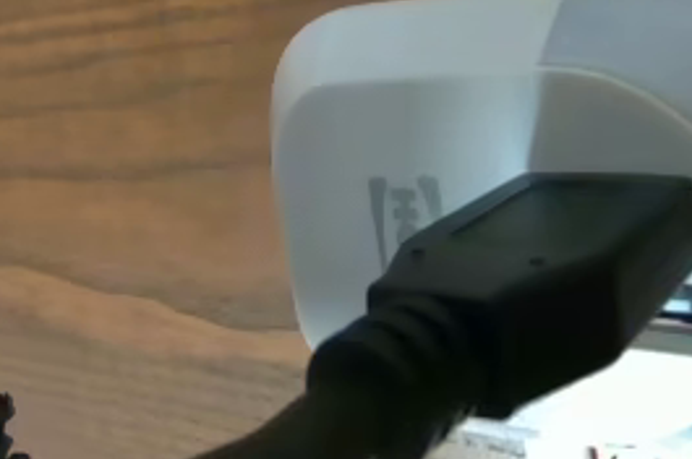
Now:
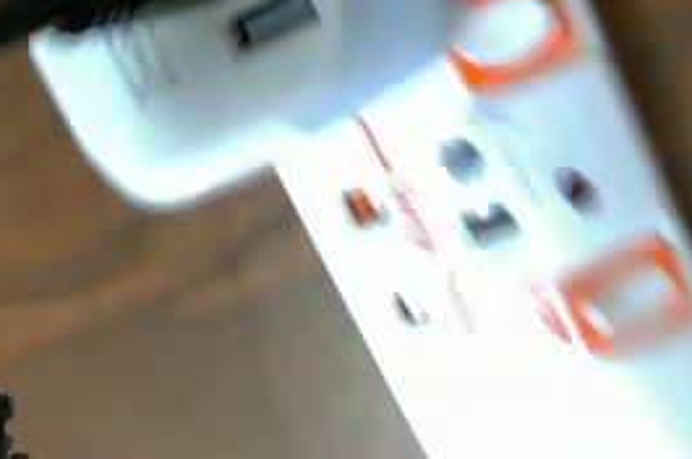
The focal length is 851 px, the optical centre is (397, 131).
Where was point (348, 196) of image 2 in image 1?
[595, 449]
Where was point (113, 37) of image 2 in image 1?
[386, 218]
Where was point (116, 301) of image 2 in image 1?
[271, 349]
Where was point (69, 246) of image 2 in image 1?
[242, 274]
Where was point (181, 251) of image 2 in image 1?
hidden
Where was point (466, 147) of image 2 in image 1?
out of view
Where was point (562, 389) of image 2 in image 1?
out of view
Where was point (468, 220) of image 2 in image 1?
out of view
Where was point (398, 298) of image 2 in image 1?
out of view
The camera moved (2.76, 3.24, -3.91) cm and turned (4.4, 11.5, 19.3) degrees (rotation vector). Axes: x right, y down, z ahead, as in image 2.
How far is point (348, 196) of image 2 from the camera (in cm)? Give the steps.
Same point in image 1: (595, 449)
Lens distortion: small
With the camera's turn undone = (595, 449) rotated by (-4.4, -11.5, -19.3) degrees = (530, 456)
Shift in y = 456 - 196 = 260 px
Pixels from centre = 456 - 131 = 325 px
Depth = (focal length × move down - pixels from centre × move ahead) / shift = (851 × 3.24 - 325 × (-3.91)) / 260 = (2757.24 - (-1270.75)) / 260 = 4027.99 / 260 = 15.5 cm
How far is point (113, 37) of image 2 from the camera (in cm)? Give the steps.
Same point in image 1: (386, 218)
Lens distortion: small
With the camera's turn undone = (386, 218) rotated by (-4.4, -11.5, -19.3) degrees = (256, 314)
Shift in y = 314 - 37 = 277 px
Pixels from centre = 314 - 131 = 183 px
Depth = (focal length × move down - pixels from centre × move ahead) / shift = (851 × 3.24 - 183 × (-3.91)) / 277 = (2757.24 - (-715.53)) / 277 = 3472.77 / 277 = 12.5 cm
